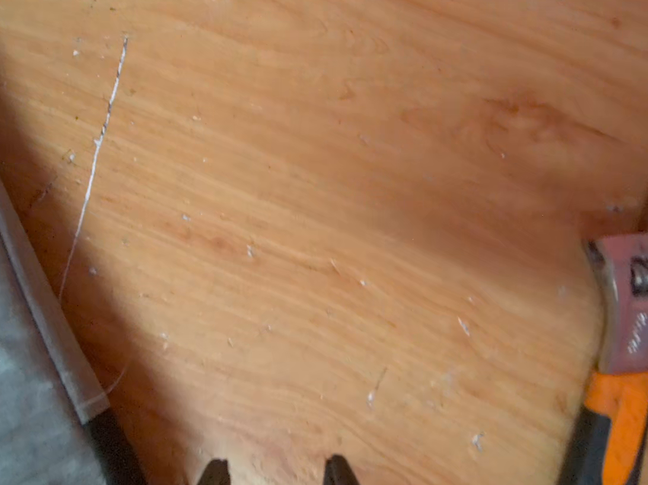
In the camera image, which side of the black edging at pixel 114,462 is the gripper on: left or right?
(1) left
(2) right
2

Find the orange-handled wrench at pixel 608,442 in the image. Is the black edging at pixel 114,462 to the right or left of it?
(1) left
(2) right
1

